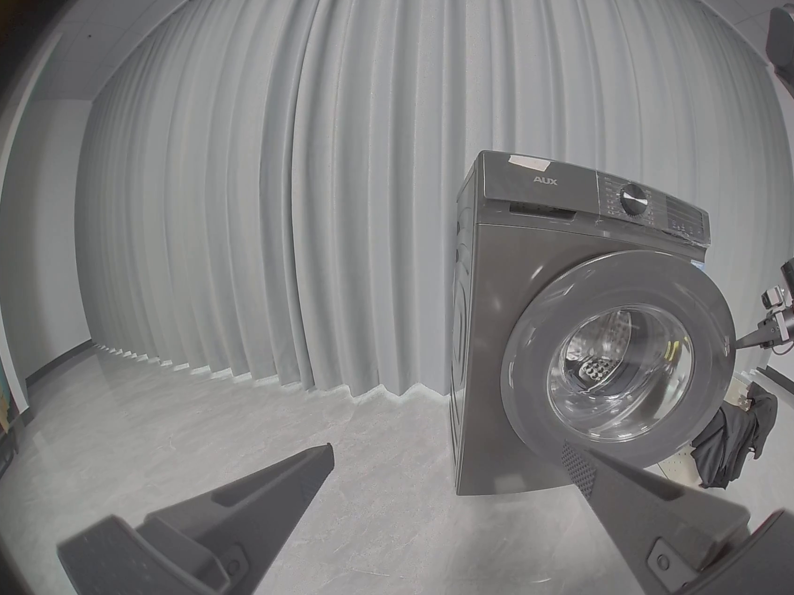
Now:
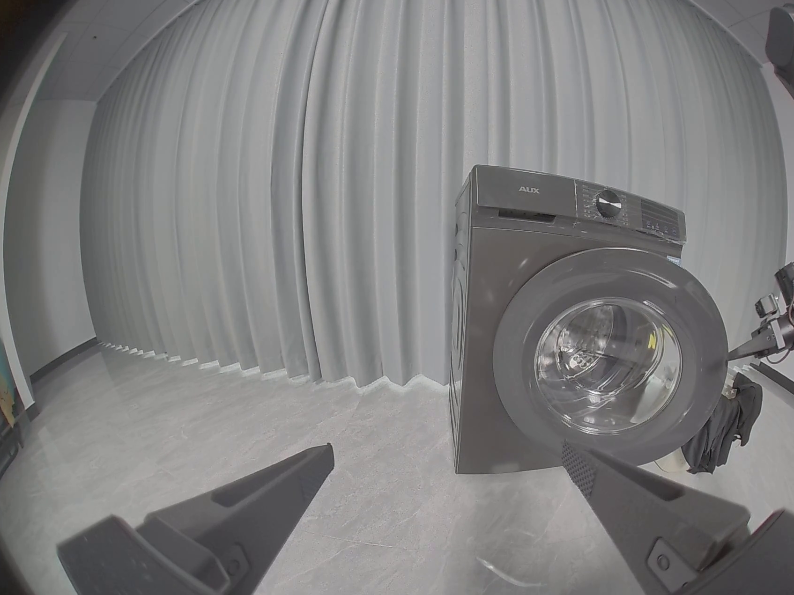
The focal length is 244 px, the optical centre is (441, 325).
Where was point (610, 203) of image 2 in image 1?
[635, 199]
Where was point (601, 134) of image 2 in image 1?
[611, 128]
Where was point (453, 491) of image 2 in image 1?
[454, 514]
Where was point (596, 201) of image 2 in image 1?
[620, 196]
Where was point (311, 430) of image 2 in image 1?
[303, 443]
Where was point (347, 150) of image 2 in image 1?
[340, 143]
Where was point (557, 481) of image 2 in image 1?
[565, 501]
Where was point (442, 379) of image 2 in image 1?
[442, 389]
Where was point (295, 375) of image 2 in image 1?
[288, 382]
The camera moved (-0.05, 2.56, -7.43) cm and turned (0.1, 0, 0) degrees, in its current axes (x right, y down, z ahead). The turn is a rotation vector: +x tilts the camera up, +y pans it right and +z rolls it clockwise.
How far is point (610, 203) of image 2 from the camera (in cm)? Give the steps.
Same point in image 1: (635, 199)
Lens distortion: too large to triangulate
Estimated depth ≈ 42.4 cm
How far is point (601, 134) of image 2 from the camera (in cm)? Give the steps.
Same point in image 1: (611, 128)
Lens distortion: too large to triangulate
Estimated depth ≈ 80.9 cm
